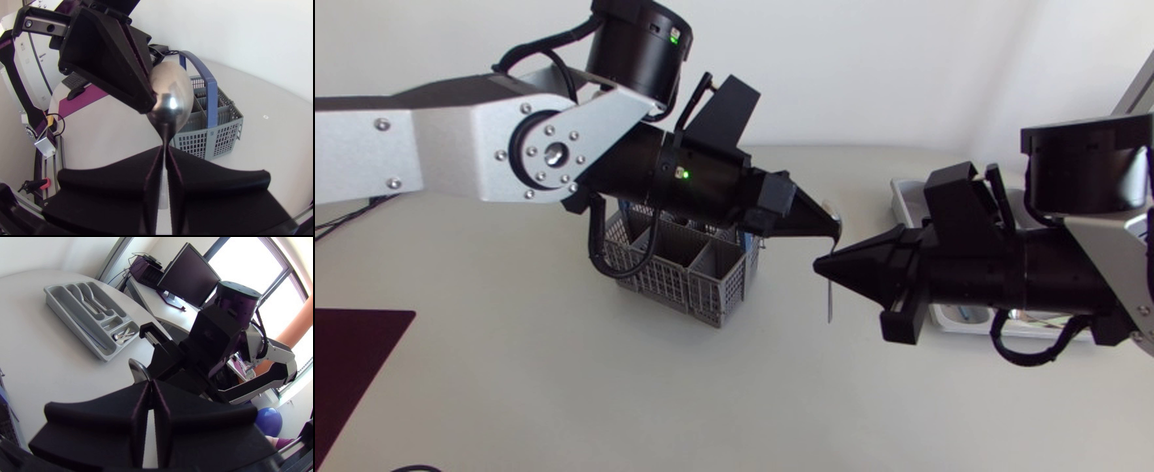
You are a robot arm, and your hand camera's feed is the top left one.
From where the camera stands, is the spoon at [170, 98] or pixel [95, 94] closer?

spoon at [170, 98]

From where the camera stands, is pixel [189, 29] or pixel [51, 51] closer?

pixel [189, 29]

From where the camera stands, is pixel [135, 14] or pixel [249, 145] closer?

pixel [249, 145]

